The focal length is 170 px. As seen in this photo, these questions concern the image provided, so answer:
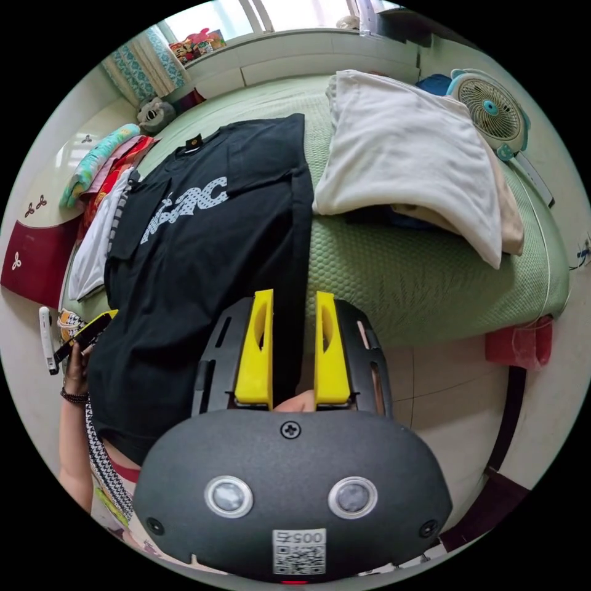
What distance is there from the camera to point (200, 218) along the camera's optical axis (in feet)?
0.91

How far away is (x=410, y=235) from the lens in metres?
0.19

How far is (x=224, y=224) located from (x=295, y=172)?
150 mm

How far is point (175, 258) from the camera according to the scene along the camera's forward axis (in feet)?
0.86

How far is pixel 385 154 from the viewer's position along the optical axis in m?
0.12

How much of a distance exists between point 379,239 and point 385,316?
0.10m

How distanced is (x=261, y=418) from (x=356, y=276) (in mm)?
192

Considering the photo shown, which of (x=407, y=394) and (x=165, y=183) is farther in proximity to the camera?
(x=407, y=394)

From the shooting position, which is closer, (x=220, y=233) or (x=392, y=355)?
(x=220, y=233)

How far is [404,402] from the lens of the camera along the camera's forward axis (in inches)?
24.78

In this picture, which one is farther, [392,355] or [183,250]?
[392,355]

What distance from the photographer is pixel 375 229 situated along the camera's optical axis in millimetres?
204

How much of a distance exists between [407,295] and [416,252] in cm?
5.7

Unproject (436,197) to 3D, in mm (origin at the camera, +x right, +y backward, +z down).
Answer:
(117, -102, -86)

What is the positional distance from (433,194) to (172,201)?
492 mm

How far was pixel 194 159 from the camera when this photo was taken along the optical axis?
0.35 metres

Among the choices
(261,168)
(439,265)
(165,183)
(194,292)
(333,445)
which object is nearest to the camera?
(333,445)

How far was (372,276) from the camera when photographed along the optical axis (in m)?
0.20

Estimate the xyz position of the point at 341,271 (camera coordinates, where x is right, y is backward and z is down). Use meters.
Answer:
(0.054, -0.210, -0.034)

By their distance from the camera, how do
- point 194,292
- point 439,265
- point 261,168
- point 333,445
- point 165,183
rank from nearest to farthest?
1. point 333,445
2. point 439,265
3. point 194,292
4. point 261,168
5. point 165,183

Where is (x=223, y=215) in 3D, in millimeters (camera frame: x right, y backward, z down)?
(-130, -264, -146)

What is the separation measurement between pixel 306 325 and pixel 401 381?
716 millimetres

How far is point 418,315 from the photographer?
20.3cm
